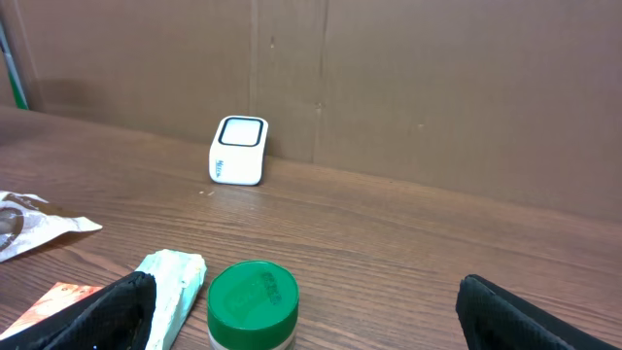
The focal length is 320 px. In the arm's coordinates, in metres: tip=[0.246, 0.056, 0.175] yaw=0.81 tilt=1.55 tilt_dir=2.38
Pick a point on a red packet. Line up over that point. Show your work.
Red packet: pixel (65, 293)
Going straight down, the gripper lands: below the picture
Error right in the picture ≈ -0.208 m
Error up in the picture ≈ 0.139 m
Picture right, in the arm's axes = (cos(yaw), sin(yaw)) = (cos(0.81), sin(0.81)) = (0.689, 0.724)
Picture up, in the arm's axes = (-sin(yaw), cos(yaw)) = (-0.724, 0.689)
Move = error right × picture right + error up × picture up = -0.208 × (0.689, 0.724) + 0.139 × (-0.724, 0.689) = (-0.244, -0.055) m
Target = tip + move = (0.246, 0.056) + (-0.244, -0.055) = (0.002, 0.001) m
Distance to move = √((-0.244)² + (-0.055)²) = 0.250 m
Already lined up (within 0.02 m)? 0.250 ≥ 0.02, so no
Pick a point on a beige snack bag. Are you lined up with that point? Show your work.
Beige snack bag: pixel (35, 222)
Going straight down, the gripper lands: below the picture
Error right in the picture ≈ -0.303 m
Error up in the picture ≈ 0.230 m
Picture right, in the arm's axes = (cos(yaw), sin(yaw)) = (cos(0.81), sin(0.81)) = (0.689, 0.724)
Picture up, in the arm's axes = (-sin(yaw), cos(yaw)) = (-0.724, 0.689)
Move = error right × picture right + error up × picture up = -0.303 × (0.689, 0.724) + 0.230 × (-0.724, 0.689) = (-0.375, -0.061) m
Target = tip + move = (0.246, 0.056) + (-0.375, -0.061) = (-0.129, -0.005) m
Distance to move = √((-0.375)² + (-0.061)²) = 0.380 m
Lined up (within 0.02 m)? 0.380 ≥ 0.02, so no
